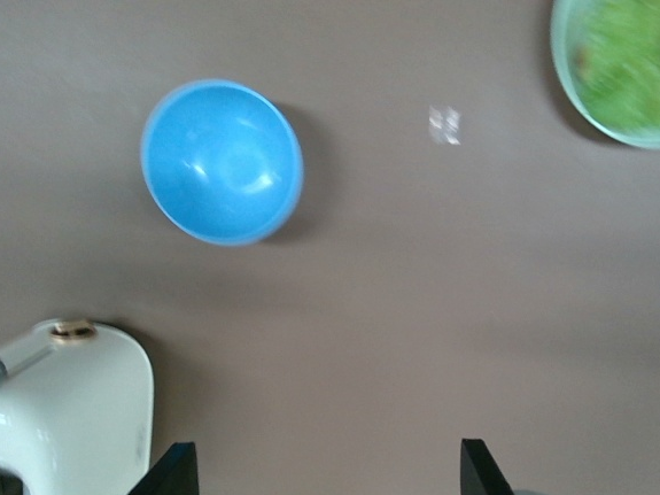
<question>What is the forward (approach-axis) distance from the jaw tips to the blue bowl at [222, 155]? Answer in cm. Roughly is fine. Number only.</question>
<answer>27</answer>
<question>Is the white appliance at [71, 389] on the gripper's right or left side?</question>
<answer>left</answer>
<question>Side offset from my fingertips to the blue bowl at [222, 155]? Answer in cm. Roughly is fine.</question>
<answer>left by 12</answer>
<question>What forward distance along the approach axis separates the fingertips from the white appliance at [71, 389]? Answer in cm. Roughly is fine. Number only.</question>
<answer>20</answer>
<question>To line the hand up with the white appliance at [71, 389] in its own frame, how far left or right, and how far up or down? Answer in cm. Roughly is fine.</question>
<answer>left by 23 / down by 5</answer>
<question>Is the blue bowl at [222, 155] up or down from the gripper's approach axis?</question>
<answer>up</answer>
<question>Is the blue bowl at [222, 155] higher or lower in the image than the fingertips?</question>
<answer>higher</answer>
